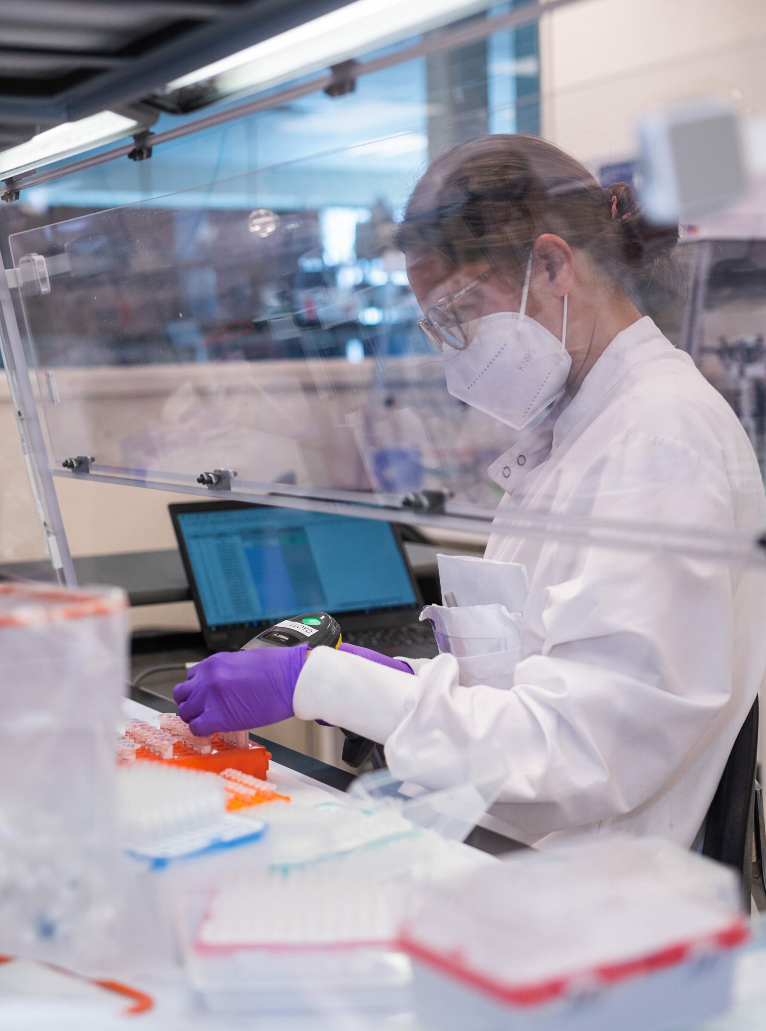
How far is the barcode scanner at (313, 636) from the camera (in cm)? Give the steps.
Endpoints: (264, 629), (377, 756)
Physical size ≈ 24.2 cm
Apparent size = √((377 − 264)² + (756 − 629)²) = 170 px
Focal length ≈ 950 px
Depth = focal length × physical size / apparent size = 950 × 24.2 / 170 = 135.2 cm
